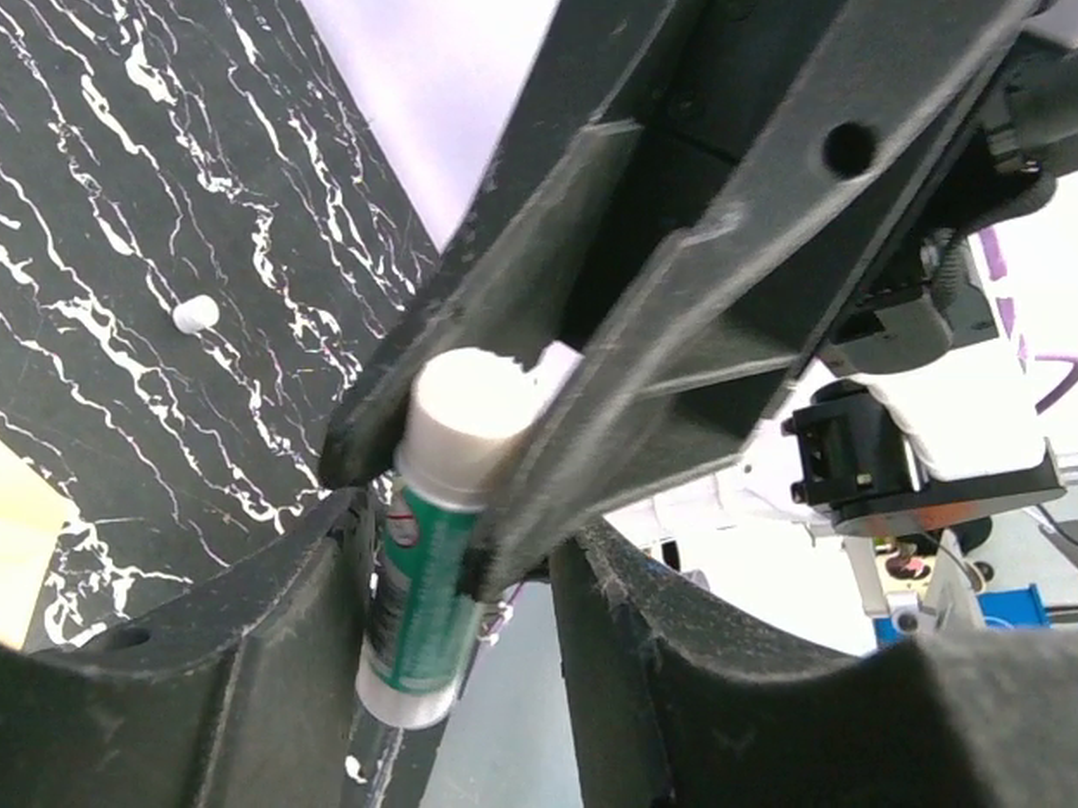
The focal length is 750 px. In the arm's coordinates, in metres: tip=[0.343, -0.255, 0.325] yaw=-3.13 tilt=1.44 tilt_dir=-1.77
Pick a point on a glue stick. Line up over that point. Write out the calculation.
Glue stick: pixel (474, 392)
Where the gripper would land: (456, 489)
Gap right in the image: about -0.042 m (measured in the arm's xy plane; from this camera angle, the point appears right of the landing spot)
Gap up in the image: about -0.004 m
Image right, in the arm's axes = (cos(yaw), sin(yaw)) = (cos(-3.13), sin(-3.13)) = (-1.000, -0.012)
Image up, in the arm's axes = (-sin(yaw), cos(yaw)) = (0.012, -1.000)
Move = gap right * image right + gap up * image up = -0.042 * (-1.000, -0.012) + (-0.004) * (0.012, -1.000) = (0.042, 0.005) m
Target = tip + move = (0.343, -0.255) + (0.042, 0.005) = (0.385, -0.250) m
Distance to move = sqrt(0.042^2 + 0.005^2) = 0.042 m
Lined up to begin with (within 0.02 m)? 0.042 >= 0.02, so no
